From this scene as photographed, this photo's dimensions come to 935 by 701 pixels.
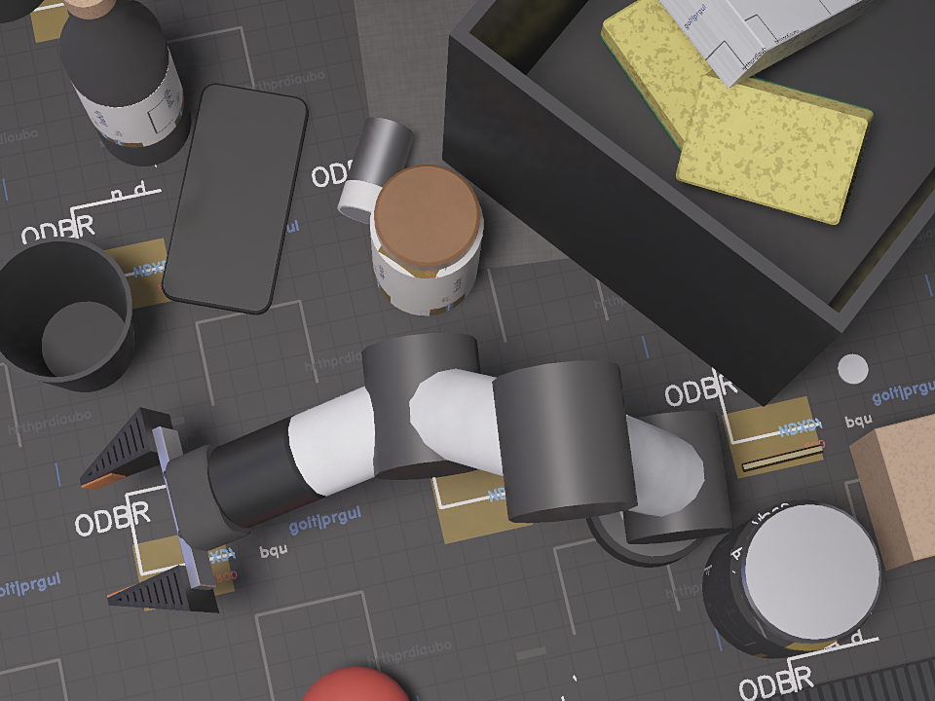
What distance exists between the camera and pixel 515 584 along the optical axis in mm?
1163

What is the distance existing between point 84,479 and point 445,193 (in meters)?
0.261

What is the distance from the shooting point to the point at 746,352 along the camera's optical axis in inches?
43.99

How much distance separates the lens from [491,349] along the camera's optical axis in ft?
3.912

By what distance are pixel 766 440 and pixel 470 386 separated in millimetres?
325

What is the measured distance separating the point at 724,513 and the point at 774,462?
0.151 metres

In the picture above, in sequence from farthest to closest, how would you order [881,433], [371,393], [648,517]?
[881,433]
[648,517]
[371,393]

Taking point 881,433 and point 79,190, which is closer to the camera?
point 881,433

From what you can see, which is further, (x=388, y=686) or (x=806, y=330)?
(x=388, y=686)

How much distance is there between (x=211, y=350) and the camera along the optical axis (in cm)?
118.7

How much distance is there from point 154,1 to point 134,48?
18.9 centimetres

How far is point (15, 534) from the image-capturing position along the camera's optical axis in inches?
45.65

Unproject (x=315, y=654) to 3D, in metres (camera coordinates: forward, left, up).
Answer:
(1.150, 0.093, -0.186)

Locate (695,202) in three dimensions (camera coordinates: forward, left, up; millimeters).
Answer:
(1213, -147, 96)

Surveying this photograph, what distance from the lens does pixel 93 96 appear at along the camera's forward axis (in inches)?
42.76

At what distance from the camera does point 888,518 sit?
1137 millimetres

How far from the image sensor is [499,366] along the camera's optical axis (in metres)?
1.190
